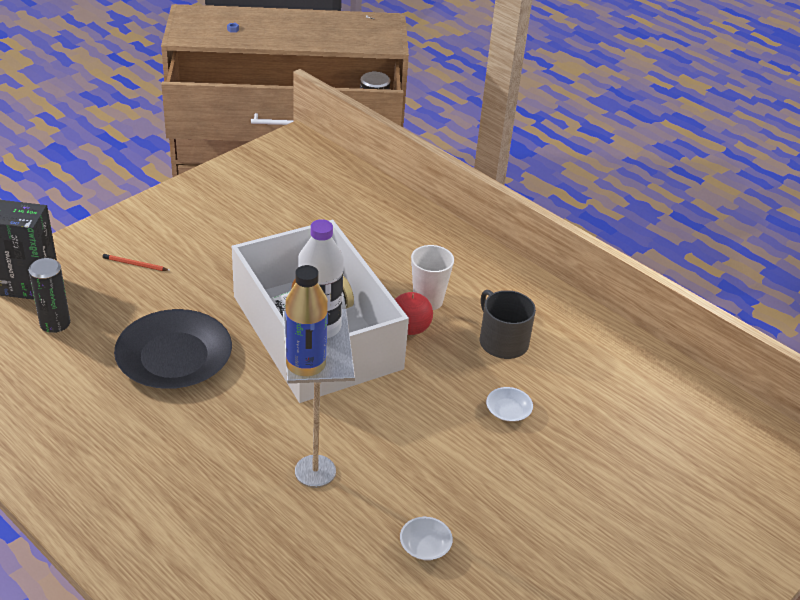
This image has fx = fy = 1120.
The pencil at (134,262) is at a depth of 7 ft.
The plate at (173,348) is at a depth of 6 ft.
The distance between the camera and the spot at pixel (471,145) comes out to 13 ft.
